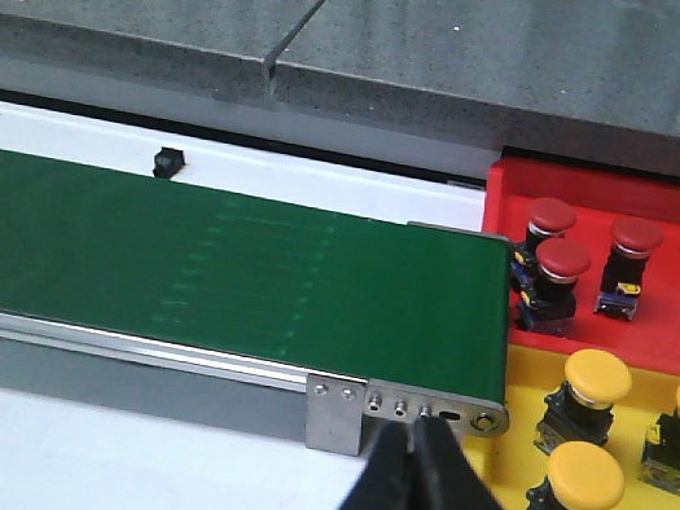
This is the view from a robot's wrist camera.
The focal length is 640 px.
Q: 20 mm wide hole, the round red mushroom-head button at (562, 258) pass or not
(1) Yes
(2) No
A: (2) No
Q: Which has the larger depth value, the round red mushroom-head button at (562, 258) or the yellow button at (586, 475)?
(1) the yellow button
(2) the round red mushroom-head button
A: (2) the round red mushroom-head button
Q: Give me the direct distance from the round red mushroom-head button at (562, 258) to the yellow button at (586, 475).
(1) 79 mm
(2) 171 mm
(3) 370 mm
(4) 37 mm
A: (2) 171 mm
